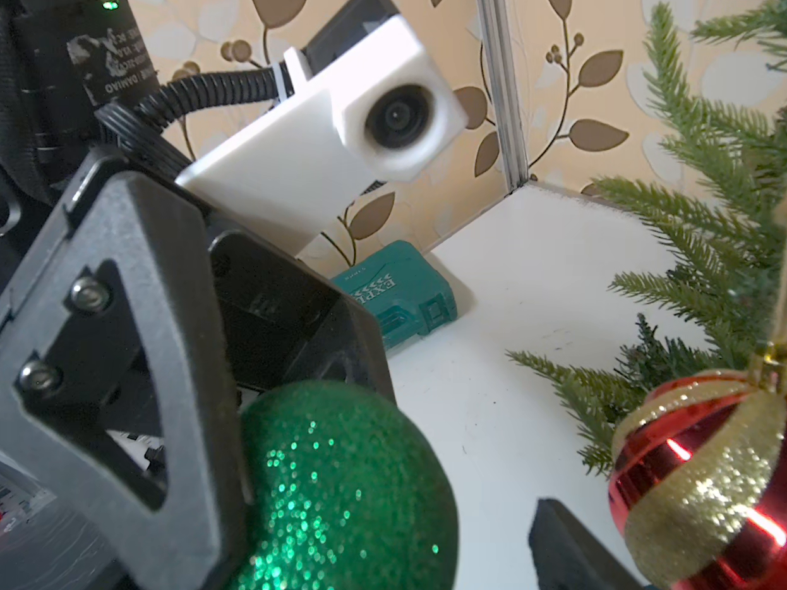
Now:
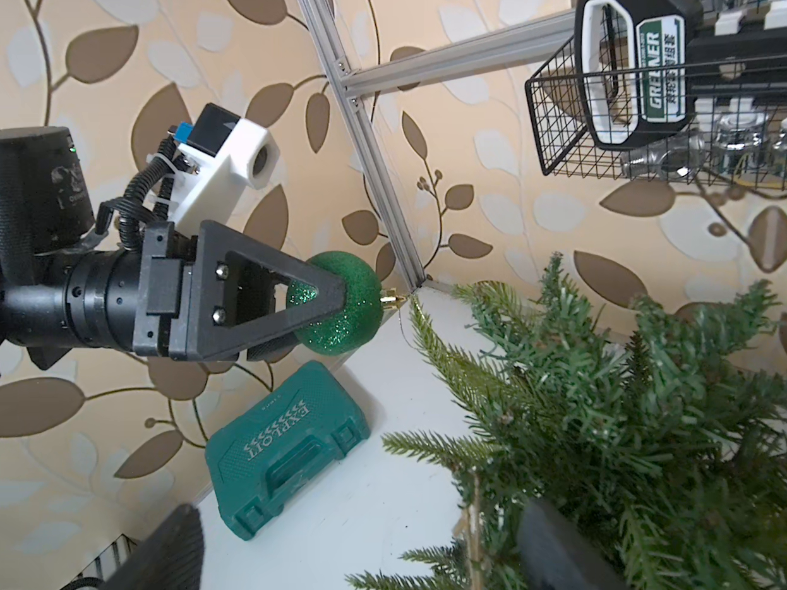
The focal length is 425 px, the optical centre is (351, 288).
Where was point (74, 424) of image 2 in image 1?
hidden
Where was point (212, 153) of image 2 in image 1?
moved
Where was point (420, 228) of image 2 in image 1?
[537, 115]
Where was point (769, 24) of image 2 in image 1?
out of view
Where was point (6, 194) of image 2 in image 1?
moved
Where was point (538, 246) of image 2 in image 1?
hidden
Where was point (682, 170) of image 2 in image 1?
out of view
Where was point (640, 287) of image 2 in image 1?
out of view
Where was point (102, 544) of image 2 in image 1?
hidden
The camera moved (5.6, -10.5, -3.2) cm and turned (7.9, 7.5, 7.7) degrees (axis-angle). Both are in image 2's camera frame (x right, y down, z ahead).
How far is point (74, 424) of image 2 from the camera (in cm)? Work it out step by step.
Match in image 1: hidden, so can't triangulate
Depth ≈ 66.4 cm
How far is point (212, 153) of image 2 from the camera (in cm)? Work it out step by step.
Match in image 1: it moved, so can't triangulate
Depth ≈ 25.9 cm
